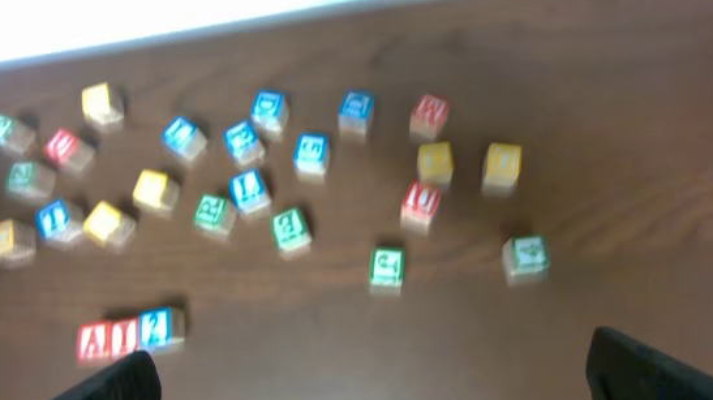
If this image were a map with north pointing up, which of the block near x=185, y=140 or the cube near x=290, y=229 would lie further north? the block
In a y-up frame laid over the photo, is the y component of the offset vector from the block near x=185, y=140 toward the cube near x=290, y=229 positive or negative? negative
